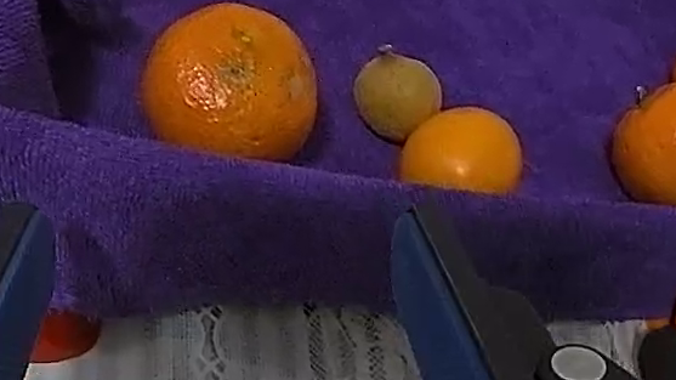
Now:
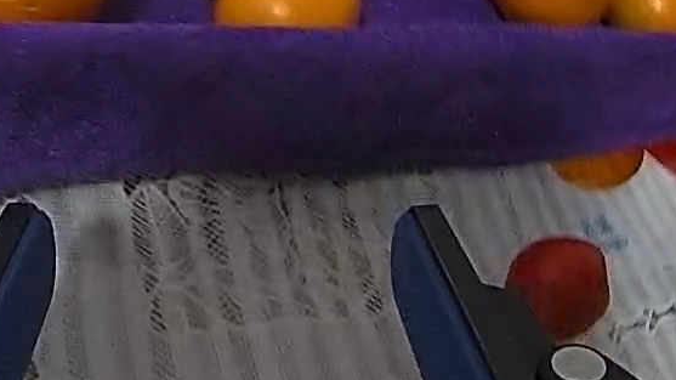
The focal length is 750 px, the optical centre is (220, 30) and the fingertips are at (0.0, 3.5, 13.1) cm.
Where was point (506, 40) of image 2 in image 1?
[638, 217]
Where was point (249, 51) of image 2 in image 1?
[444, 211]
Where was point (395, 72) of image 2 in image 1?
[551, 237]
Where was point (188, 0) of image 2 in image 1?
[370, 144]
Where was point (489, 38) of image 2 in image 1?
[626, 214]
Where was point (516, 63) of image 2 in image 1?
[643, 238]
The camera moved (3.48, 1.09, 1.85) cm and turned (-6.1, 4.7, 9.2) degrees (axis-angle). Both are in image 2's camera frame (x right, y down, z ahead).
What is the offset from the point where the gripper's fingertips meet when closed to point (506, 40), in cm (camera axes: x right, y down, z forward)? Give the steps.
In image 1: (638, 217)
Lens distortion: too large to triangulate
Depth ≈ 16.1 cm
Right of the camera ≈ 6.5 cm
Down from the camera ≈ 0.2 cm
From the fingertips = (right, down, depth) - fingertips = (6.5, 0.2, 16.1) - (0.0, 3.5, 13.1) = (6.5, -3.3, 3.0) cm
Is that point where the fingertips would close? no
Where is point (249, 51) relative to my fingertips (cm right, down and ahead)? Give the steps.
In image 1: (444, 211)
Lens distortion: too large to triangulate
Depth ≈ 14.2 cm
Right of the camera = (x - centre x) * depth / focal length = (249 - 220) * 14.2 / 750 = 0.5 cm
Down from the camera = (y - centre y) * depth / focal length = (51 - 30) * 14.2 / 750 = 0.4 cm
From the fingertips = (right, down, depth) - fingertips = (0.5, 0.4, 14.2) - (0.0, 3.5, 13.1) = (0.5, -3.1, 1.1) cm
Is that point where the fingertips would close? no
